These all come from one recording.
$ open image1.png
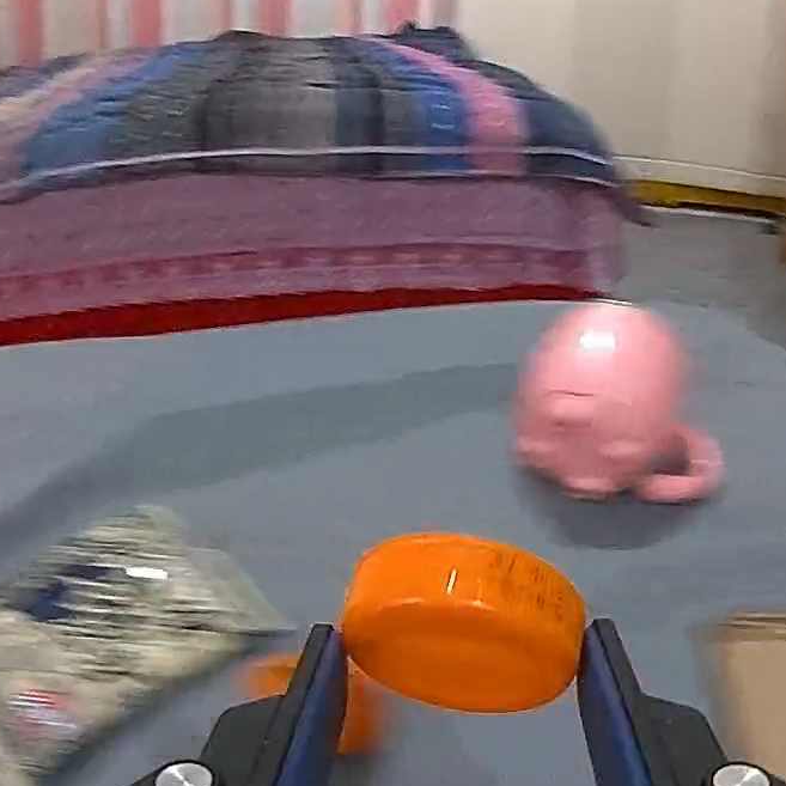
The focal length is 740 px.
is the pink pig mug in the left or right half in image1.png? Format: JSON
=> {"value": "right"}
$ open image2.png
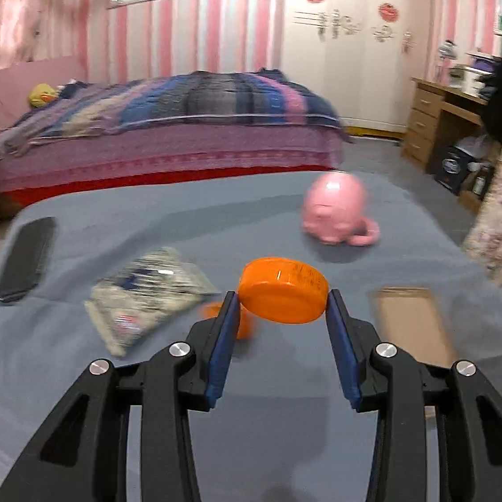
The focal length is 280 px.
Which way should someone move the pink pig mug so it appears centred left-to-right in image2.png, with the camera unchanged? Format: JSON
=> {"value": "left"}
